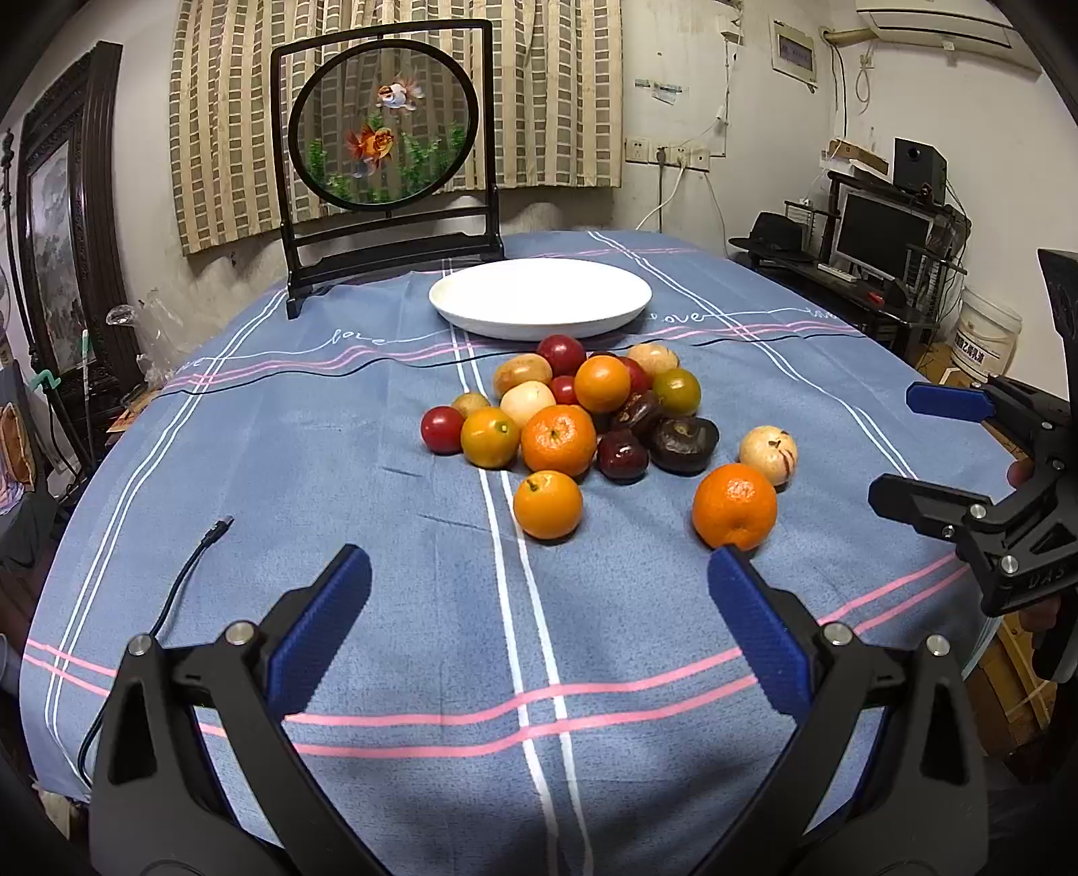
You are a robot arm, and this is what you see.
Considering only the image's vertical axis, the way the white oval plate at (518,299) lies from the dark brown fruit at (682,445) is up.
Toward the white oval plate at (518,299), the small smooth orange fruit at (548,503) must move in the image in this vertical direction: up.
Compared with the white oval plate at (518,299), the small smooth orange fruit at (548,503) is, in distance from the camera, closer.
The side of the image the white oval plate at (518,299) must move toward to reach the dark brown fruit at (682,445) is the right.
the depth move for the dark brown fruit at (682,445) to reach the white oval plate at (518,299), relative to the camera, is farther
